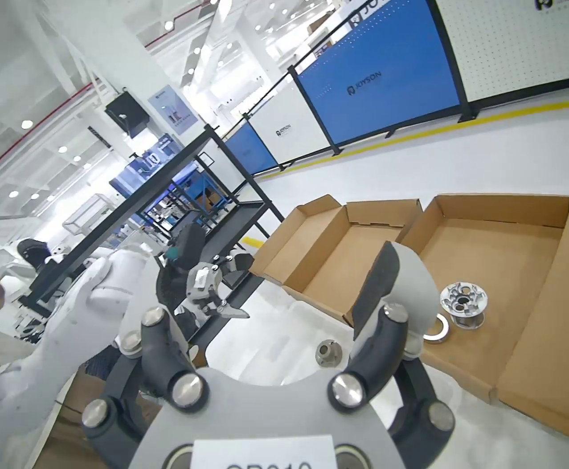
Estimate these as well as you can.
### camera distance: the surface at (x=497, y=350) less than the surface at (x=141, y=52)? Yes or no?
Yes.

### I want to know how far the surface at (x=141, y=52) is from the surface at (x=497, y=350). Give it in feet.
13.6 feet.

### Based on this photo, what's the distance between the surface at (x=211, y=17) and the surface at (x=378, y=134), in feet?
11.4 feet.

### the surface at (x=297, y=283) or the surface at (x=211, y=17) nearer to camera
The surface at (x=297, y=283).

